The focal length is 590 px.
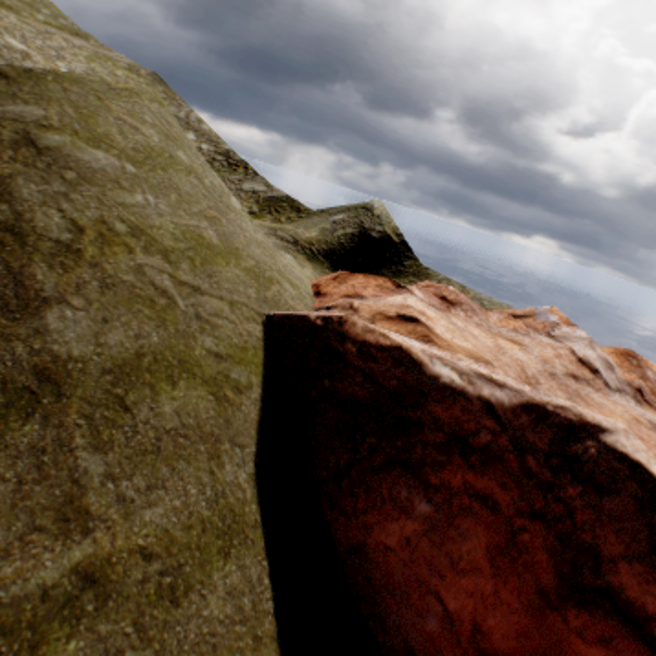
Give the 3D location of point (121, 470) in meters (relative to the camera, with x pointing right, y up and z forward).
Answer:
(-3.91, -2.63, 12.26)

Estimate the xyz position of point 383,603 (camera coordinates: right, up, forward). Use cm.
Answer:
(135, -607, 1407)

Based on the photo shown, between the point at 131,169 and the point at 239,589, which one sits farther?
the point at 131,169

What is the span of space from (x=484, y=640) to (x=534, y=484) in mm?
3385

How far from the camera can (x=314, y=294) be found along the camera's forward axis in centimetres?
2166

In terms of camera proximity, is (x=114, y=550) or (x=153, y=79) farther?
(x=153, y=79)

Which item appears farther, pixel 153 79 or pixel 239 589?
pixel 153 79

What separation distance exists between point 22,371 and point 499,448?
1040cm

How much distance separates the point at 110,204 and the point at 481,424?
428 inches

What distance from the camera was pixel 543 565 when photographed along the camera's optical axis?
13.5 m

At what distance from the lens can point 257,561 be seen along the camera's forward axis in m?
13.2

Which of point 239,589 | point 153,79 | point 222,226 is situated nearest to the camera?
point 239,589

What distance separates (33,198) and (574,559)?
14.9 meters

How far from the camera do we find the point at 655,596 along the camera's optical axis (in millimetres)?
12490

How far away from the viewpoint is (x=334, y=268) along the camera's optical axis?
34.2m

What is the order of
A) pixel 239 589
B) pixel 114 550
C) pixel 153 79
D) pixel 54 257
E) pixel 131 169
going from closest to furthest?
pixel 114 550
pixel 239 589
pixel 54 257
pixel 131 169
pixel 153 79

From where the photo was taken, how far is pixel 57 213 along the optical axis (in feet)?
46.6

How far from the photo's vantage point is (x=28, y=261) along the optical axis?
13216 mm

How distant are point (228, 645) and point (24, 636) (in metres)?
3.50

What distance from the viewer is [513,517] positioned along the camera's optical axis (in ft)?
45.4

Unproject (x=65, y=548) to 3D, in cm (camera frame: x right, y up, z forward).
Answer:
(-440, -365, 1108)

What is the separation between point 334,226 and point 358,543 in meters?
24.7

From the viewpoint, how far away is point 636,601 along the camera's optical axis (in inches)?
499
